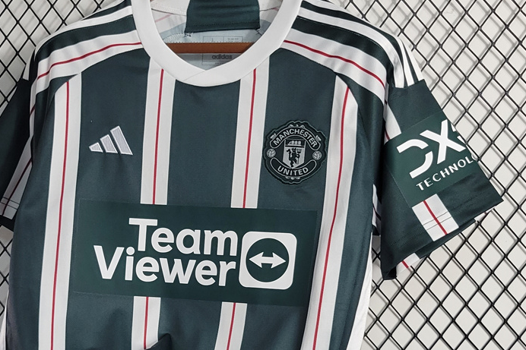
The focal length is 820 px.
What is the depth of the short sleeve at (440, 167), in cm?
98.0
